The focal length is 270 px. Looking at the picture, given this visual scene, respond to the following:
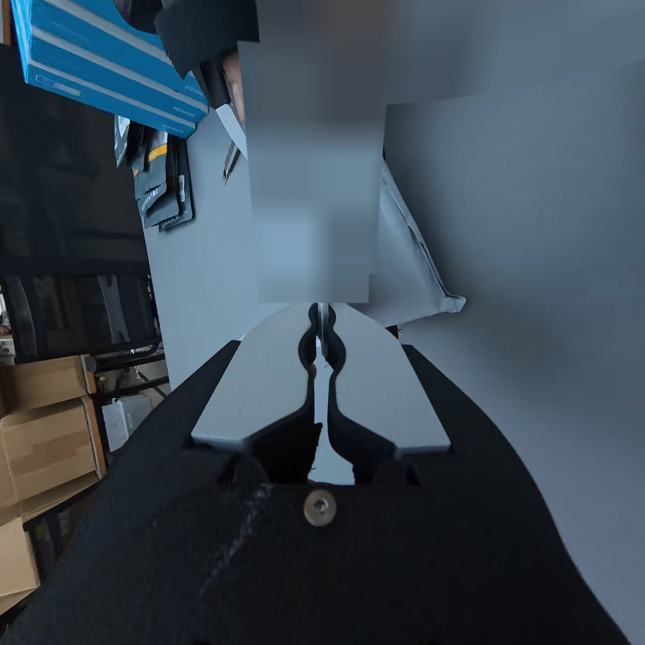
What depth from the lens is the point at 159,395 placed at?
3.212m

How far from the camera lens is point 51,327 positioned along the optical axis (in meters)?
1.307

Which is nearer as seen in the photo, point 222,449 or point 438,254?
point 222,449

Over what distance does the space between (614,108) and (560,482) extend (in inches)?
8.68

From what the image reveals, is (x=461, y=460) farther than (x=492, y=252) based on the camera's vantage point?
No

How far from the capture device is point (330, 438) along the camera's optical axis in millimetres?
78

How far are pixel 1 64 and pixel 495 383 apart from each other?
98.4cm

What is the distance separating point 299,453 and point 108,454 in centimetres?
216.7

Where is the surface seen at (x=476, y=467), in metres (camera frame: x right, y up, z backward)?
(0.034, -0.032, -0.059)

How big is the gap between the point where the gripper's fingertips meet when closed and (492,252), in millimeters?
130

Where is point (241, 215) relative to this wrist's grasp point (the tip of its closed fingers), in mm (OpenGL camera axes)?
(-110, 133, -223)

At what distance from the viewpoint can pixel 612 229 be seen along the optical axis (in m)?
0.148

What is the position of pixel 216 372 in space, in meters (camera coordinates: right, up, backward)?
(-0.032, -0.015, -0.082)

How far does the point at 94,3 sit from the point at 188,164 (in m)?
0.193

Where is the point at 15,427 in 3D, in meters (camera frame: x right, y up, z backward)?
(-1.797, -0.612, -1.583)

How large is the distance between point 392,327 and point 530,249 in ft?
0.364

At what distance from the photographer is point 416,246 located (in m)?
0.180

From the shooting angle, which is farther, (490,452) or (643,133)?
(643,133)

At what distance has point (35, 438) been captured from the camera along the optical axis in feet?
5.402

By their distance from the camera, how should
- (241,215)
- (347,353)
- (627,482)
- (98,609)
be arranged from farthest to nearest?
(241,215), (627,482), (347,353), (98,609)

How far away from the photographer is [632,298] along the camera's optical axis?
14.7 cm

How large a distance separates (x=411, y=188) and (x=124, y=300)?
1.873 meters

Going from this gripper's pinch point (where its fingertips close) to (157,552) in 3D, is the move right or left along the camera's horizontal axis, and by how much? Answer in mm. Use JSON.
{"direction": "left", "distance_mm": 26}

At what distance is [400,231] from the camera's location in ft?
0.577

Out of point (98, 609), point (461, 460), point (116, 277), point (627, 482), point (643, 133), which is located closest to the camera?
point (98, 609)

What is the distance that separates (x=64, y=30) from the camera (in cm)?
25.7

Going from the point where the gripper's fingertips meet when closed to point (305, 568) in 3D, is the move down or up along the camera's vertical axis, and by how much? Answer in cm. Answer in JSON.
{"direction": "down", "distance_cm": 4.9}
